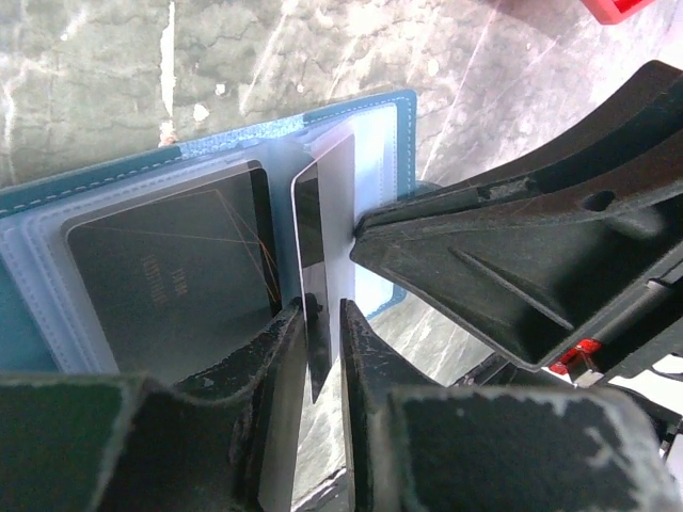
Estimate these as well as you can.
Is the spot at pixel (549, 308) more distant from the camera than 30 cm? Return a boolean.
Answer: false
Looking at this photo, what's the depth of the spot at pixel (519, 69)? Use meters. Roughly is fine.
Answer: I'd estimate 0.24 m.
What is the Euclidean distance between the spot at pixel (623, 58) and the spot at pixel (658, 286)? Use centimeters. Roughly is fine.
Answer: ~37 cm
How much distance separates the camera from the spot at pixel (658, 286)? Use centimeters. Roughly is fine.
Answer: Maybe 13 cm.
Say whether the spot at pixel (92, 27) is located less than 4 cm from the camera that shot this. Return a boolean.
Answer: false
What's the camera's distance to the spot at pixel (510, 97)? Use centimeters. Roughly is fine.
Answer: Roughly 24 cm.
